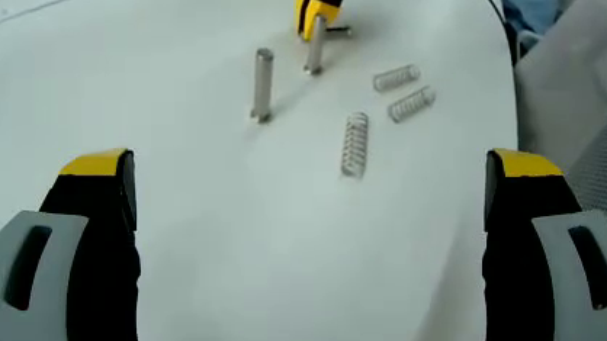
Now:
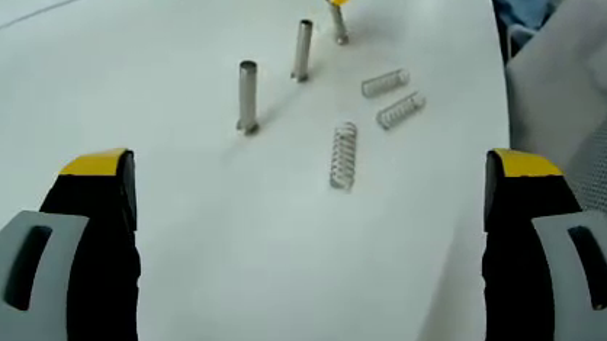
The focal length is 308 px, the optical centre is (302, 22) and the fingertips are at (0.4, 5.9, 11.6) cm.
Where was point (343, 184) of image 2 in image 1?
[355, 172]
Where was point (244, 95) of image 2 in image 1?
[260, 82]
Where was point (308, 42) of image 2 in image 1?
[322, 36]
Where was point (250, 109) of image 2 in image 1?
[265, 97]
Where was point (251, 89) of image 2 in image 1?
[267, 76]
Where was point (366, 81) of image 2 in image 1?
[378, 76]
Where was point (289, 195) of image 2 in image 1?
[300, 184]
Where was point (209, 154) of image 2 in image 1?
[220, 144]
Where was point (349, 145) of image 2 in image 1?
[360, 135]
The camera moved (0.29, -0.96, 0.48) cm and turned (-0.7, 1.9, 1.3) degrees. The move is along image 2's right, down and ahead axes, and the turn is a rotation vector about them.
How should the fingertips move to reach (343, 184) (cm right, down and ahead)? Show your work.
Match in image 1: (355, 172)
Lens distortion: too large to triangulate
Depth by eye ≈ 17.8 cm
Right of the camera ≈ 2.6 cm
Down from the camera ≈ 10.5 cm
From the fingertips = (right, down, depth) - fingertips = (2.6, 10.5, 17.8) - (0.4, 5.9, 11.6) = (2.2, 4.6, 6.2) cm
Would the fingertips close on that exact spot? no
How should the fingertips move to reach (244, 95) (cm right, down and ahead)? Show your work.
Match in image 1: (260, 82)
Lens distortion: too large to triangulate
Depth by eye ≈ 19.7 cm
Right of the camera ≈ -3.8 cm
Down from the camera ≈ 4.8 cm
From the fingertips = (right, down, depth) - fingertips = (-3.8, 4.8, 19.7) - (0.4, 5.9, 11.6) = (-4.2, -1.1, 8.1) cm
Would the fingertips close on that exact spot? no
